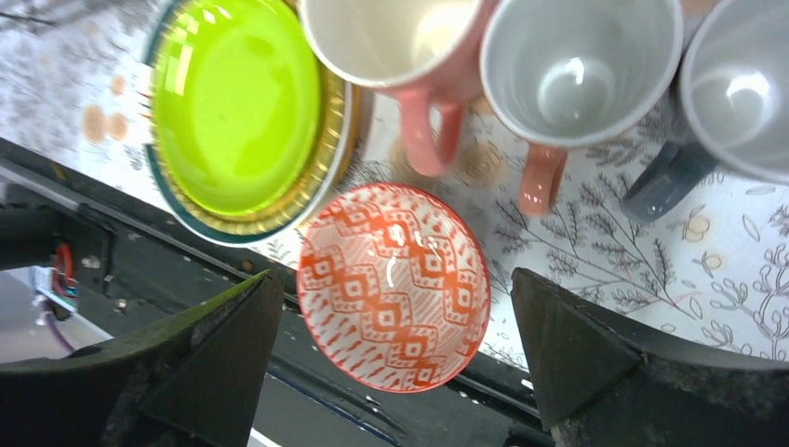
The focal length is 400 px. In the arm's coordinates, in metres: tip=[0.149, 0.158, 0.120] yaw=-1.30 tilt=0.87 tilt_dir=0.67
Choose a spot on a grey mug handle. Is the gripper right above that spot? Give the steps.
Grey mug handle: at (680, 167)
Going straight down, the gripper lands at: (465, 245)
Gap right in the image ≈ 0.095 m
Gap up in the image ≈ 0.039 m
Image right, in the arm's axes = (cos(yaw), sin(yaw)) = (cos(-1.30), sin(-1.30)) = (0.267, -0.964)
Image up, in the arm's axes = (-sin(yaw), cos(yaw)) = (0.964, 0.267)
Move = gap right × image right + gap up × image up = 0.095 × (0.267, -0.964) + 0.039 × (0.964, 0.267) = (0.063, -0.081) m
Goal = tip + move = (0.149, 0.158) + (0.063, -0.081) = (0.212, 0.077) m
Distance to move = √(0.063² + (-0.081)²) = 0.103 m
Lined up (within 0.02 m)? 0.103 ≥ 0.02, so no
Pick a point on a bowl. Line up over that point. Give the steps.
Bowl: at (393, 277)
Going straight down, the gripper lands at: (465, 245)
Gap right in the image ≈ -0.054 m
Gap up in the image ≈ -0.027 m
Image right, in the arm's axes = (cos(yaw), sin(yaw)) = (cos(-1.30), sin(-1.30)) = (0.267, -0.964)
Image up, in the arm's axes = (-sin(yaw), cos(yaw)) = (0.964, 0.267)
Move = gap right × image right + gap up × image up = -0.054 × (0.267, -0.964) + (-0.027) × (0.964, 0.267) = (-0.040, 0.045) m
Goal = tip + move = (0.149, 0.158) + (-0.040, 0.045) = (0.109, 0.203) m
Distance to move = √((-0.040)² + 0.045²) = 0.060 m
Lined up to begin with (within 0.02 m)? 0.060 ≥ 0.02, so no
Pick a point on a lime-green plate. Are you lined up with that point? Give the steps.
Lime-green plate: at (236, 78)
Going straight down, the gripper lands at: (465, 245)
Gap right in the image ≈ -0.160 m
Gap up in the image ≈ 0.111 m
Image right, in the arm's axes = (cos(yaw), sin(yaw)) = (cos(-1.30), sin(-1.30)) = (0.267, -0.964)
Image up, in the arm's axes = (-sin(yaw), cos(yaw)) = (0.964, 0.267)
Move = gap right × image right + gap up × image up = -0.160 × (0.267, -0.964) + 0.111 × (0.964, 0.267) = (0.064, 0.184) m
Goal = tip + move = (0.149, 0.158) + (0.064, 0.184) = (0.213, 0.342) m
Distance to move = √(0.064² + 0.184²) = 0.195 m
Lined up (within 0.02 m)? 0.195 ≥ 0.02, so no
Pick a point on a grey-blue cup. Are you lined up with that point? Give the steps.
Grey-blue cup: at (724, 111)
Going straight down, the gripper lands at: (465, 245)
Gap right in the image ≈ 0.124 m
Gap up in the image ≈ 0.069 m
Image right, in the arm's axes = (cos(yaw), sin(yaw)) = (cos(-1.30), sin(-1.30)) = (0.267, -0.964)
Image up, in the arm's axes = (-sin(yaw), cos(yaw)) = (0.964, 0.267)
Move = gap right × image right + gap up × image up = 0.124 × (0.267, -0.964) + 0.069 × (0.964, 0.267) = (0.100, -0.101) m
Goal = tip + move = (0.149, 0.158) + (0.100, -0.101) = (0.249, 0.057) m
Distance to move = √(0.100² + (-0.101)²) = 0.142 m
Lined up (within 0.02 m)? 0.142 ≥ 0.02, so no
